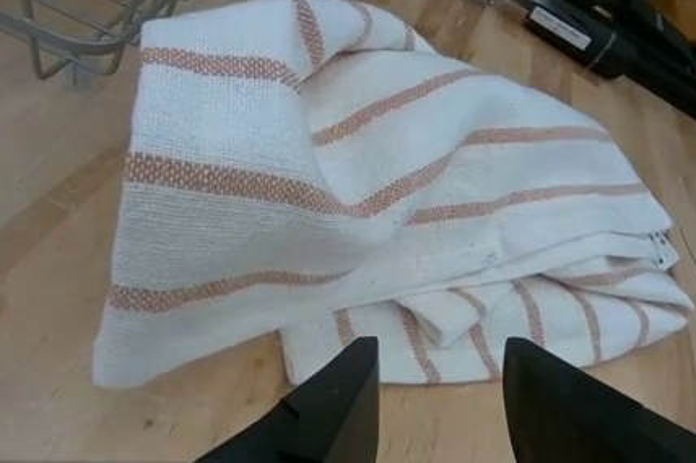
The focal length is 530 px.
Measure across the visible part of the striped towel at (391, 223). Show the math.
Physical size ≈ 14.0 cm
Opposite edges: (390, 16), (393, 381)
Apparent size = √((393 - 390)² + (381 - 16)²) = 365 px
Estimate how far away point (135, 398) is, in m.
0.17
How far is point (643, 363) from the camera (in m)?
0.28
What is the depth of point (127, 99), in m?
0.24
